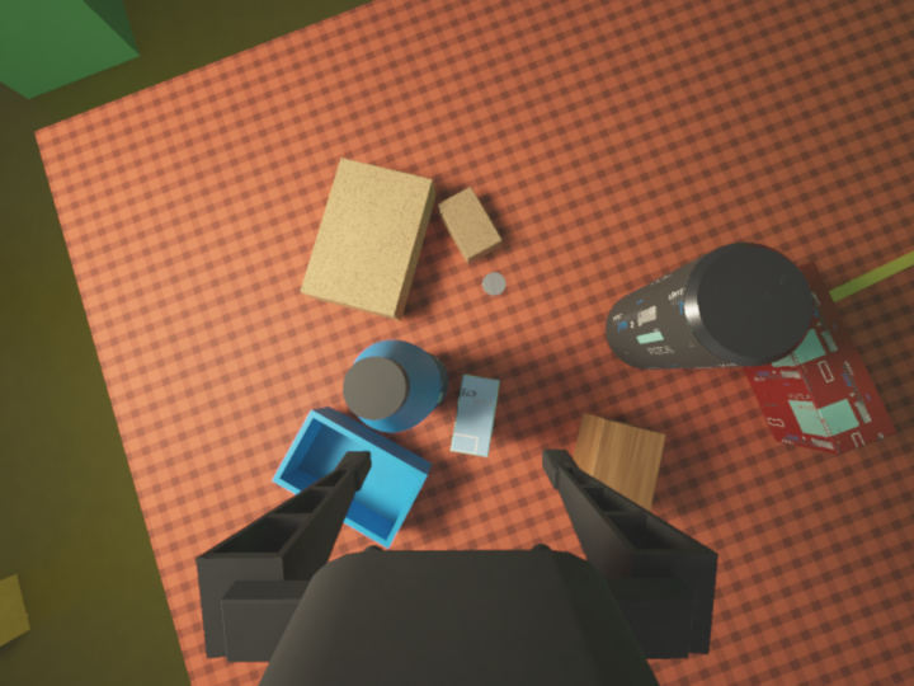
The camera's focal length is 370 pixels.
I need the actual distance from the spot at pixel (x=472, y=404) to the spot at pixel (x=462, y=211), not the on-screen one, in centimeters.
16.4 cm.
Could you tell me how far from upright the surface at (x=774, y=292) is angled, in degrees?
90 deg.
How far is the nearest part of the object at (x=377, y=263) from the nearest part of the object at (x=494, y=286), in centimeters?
6.0 cm.
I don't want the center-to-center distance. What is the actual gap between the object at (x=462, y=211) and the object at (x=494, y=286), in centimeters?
1.6 cm.
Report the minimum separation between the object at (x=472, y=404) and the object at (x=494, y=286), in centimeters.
7.1 cm.
